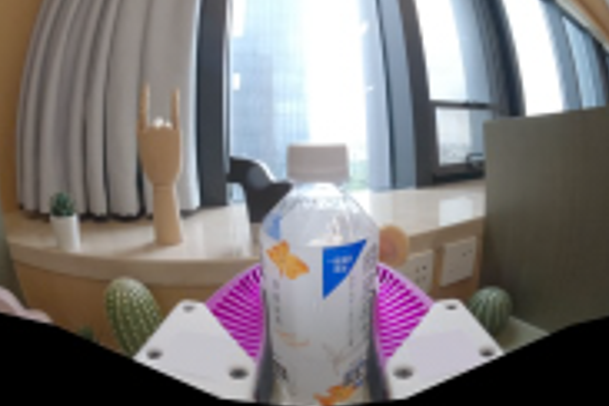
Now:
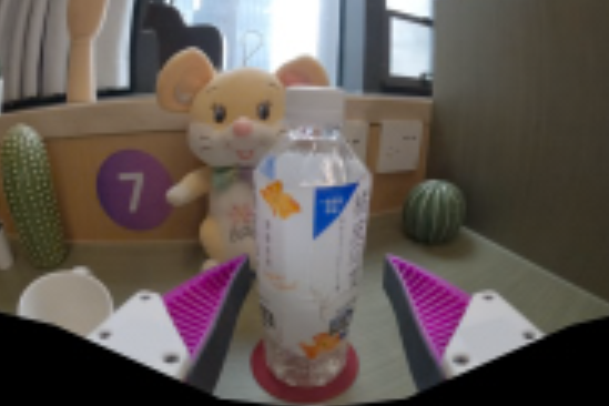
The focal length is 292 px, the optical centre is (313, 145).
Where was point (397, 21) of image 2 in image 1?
[441, 110]
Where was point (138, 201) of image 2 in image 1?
hidden
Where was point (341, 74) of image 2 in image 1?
[394, 171]
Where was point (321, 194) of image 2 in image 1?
moved
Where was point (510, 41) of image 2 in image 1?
[550, 166]
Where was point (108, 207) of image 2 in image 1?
hidden
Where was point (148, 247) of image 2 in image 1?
hidden
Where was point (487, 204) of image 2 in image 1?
[529, 297]
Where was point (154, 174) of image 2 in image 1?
hidden
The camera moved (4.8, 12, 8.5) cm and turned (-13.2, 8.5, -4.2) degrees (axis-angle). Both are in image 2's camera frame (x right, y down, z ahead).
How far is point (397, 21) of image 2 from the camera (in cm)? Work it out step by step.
Match in image 1: (441, 110)
Lens distortion: too large to triangulate
Estimated depth: about 106.5 cm
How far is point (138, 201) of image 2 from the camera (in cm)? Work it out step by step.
Match in image 1: hidden, so can't triangulate
Estimated depth: about 33.9 cm
